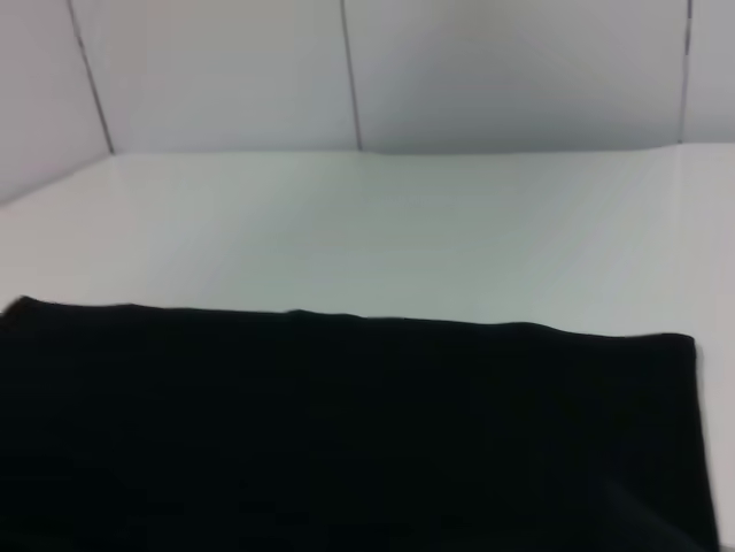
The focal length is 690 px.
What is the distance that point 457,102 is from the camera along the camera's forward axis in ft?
2.864

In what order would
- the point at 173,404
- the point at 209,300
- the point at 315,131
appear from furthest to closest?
the point at 315,131 → the point at 209,300 → the point at 173,404

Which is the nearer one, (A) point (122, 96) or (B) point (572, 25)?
(B) point (572, 25)

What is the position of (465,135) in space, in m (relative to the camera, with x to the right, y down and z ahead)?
(0.117, -0.183, 0.890)

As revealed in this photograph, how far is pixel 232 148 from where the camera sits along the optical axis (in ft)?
3.316

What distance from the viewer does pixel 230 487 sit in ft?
1.221

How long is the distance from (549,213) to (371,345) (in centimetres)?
28.1

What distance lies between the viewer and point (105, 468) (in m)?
0.398

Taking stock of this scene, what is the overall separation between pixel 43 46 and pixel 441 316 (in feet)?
2.416

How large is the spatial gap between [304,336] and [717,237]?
0.355 m

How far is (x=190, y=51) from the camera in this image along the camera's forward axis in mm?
952

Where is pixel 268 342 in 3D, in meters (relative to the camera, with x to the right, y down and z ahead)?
(-0.077, 0.046, 0.506)

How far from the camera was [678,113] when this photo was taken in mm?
815

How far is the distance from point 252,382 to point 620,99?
586 millimetres

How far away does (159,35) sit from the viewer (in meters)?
0.955

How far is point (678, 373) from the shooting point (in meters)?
0.422

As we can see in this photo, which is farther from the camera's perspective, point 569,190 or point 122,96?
point 122,96

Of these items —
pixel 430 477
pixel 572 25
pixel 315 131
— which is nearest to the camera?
pixel 430 477

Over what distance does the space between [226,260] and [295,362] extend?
0.695 ft

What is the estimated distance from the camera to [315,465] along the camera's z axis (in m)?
0.379

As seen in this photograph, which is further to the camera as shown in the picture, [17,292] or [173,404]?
[17,292]

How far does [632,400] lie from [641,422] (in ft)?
0.065

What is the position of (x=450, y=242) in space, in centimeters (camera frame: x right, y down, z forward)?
(7.0, -3.4, 63.8)
